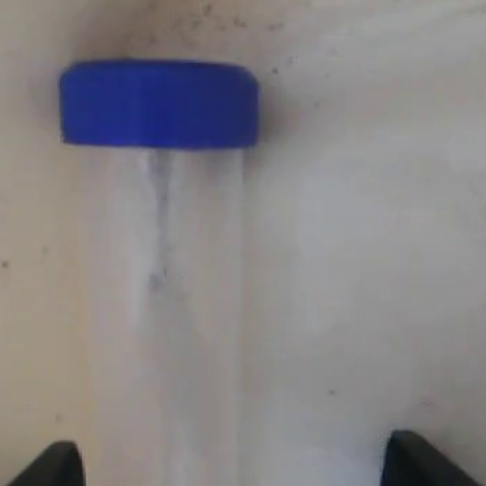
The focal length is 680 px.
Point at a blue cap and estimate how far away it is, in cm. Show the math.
Location: (182, 104)
Opposite edges: (159, 60), (159, 147)
Apparent span = 147 - 60 = 87 px
Physical span ≈ 1.2 cm
Distance = focal length * physical span / apparent span = 680 * 1.2 / 87 = 9.4 cm
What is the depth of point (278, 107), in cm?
12.0
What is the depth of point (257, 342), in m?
0.131
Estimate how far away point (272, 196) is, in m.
0.124
